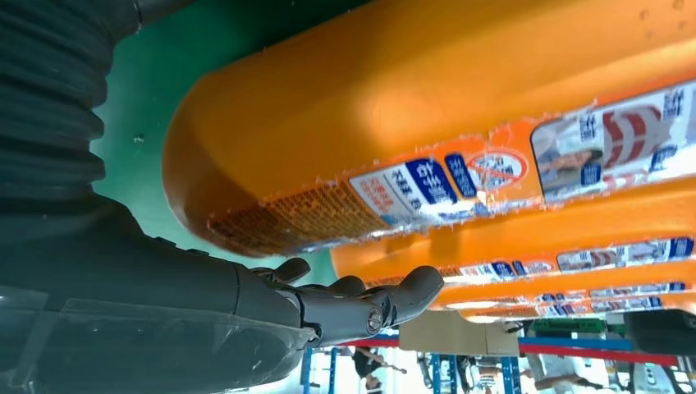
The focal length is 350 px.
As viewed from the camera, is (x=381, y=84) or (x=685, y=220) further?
(x=685, y=220)

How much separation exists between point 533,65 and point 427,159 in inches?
1.23

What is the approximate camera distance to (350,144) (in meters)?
0.095

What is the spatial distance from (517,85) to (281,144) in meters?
0.061

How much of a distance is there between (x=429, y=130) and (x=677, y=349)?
912 mm

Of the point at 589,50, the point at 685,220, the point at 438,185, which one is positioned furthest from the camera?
the point at 685,220

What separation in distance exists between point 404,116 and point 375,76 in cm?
1.2

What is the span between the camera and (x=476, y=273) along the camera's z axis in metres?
0.195

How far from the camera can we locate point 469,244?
0.182 meters

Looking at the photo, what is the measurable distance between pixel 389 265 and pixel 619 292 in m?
0.165

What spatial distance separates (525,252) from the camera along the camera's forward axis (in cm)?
17.3

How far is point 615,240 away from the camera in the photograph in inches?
6.10

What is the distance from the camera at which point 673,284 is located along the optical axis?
0.221 metres

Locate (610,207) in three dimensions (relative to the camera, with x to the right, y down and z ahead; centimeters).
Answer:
(11.4, 0.2, 15.1)

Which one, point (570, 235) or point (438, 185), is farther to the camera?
point (570, 235)

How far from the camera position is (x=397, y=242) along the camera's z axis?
20.1 centimetres

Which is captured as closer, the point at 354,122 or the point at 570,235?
the point at 354,122

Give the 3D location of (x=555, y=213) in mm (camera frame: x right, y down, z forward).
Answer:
(96, 5, 161)

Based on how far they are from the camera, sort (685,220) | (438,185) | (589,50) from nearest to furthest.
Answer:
(589,50)
(438,185)
(685,220)

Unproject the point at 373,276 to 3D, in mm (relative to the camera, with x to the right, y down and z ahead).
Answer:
(16, 45, 215)

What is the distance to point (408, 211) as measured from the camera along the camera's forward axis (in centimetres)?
11.0

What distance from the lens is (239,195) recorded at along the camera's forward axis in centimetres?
11.3

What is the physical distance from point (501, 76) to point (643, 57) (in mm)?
26
